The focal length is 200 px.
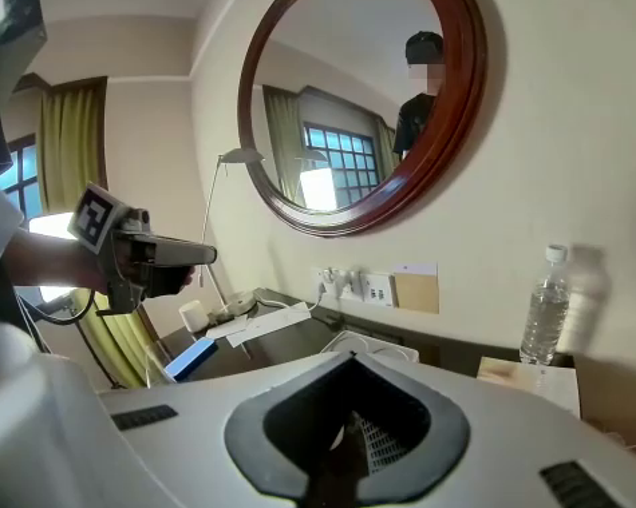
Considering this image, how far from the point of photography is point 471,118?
0.697 ft

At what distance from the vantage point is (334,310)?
2.073ft

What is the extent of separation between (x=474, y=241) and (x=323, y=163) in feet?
1.265

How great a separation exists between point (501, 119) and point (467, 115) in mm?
56

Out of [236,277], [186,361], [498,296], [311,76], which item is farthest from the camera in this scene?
[236,277]

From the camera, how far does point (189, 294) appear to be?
4.161 ft

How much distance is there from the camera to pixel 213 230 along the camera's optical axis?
1367mm

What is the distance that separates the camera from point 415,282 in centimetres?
39.6

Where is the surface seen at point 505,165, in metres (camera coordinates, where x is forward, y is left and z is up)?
(0.210, -0.280, 0.139)

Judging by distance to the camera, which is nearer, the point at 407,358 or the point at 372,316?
the point at 407,358

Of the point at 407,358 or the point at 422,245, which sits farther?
the point at 422,245

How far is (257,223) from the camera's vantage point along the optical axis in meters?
0.845

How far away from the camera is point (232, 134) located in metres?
0.813

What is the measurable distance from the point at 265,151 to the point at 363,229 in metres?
0.464

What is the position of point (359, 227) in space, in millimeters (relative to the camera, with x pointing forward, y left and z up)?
(436, -91, 58)

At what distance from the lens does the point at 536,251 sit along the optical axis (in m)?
0.207

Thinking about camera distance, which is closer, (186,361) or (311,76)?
(311,76)

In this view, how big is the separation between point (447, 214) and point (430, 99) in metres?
0.207

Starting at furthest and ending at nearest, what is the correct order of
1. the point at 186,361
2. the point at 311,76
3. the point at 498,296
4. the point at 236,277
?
the point at 236,277 > the point at 186,361 > the point at 311,76 > the point at 498,296

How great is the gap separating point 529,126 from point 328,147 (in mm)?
408

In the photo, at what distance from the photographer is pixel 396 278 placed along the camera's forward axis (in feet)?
1.407

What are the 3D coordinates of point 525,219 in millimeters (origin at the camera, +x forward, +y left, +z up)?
(209, -317, 53)

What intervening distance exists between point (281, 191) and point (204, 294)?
42.26 inches
